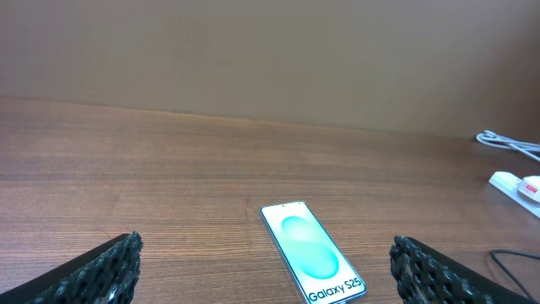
### Give me the depth of the spot at column 127, row 53. Tell me briefly.
Approximately 0.519 metres.

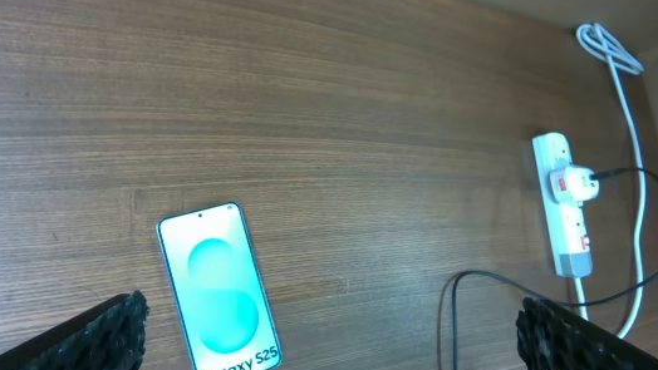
### Give me the depth of the spot at column 230, row 353. Tell me briefly.
Approximately 0.332 metres.

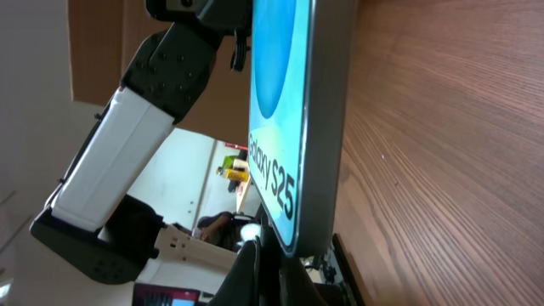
### Give me the depth of the spot at column 91, row 57. Tell me briefly.
Approximately 0.807 metres.

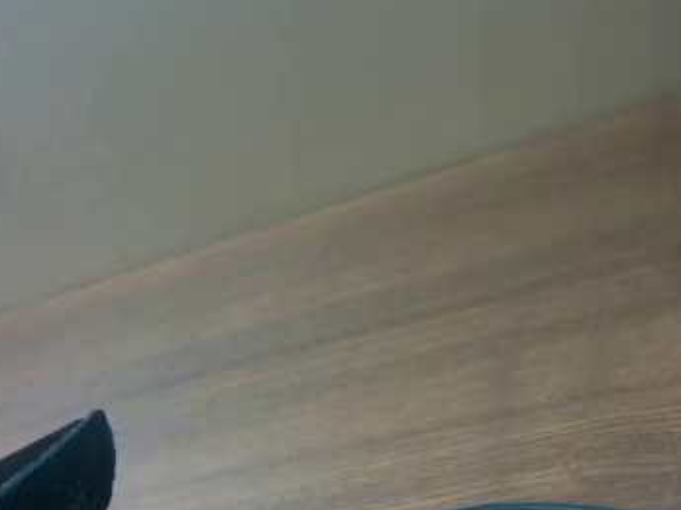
### Give me the depth of the spot at column 173, row 426. Tell me briefly.
Approximately 0.450 metres.

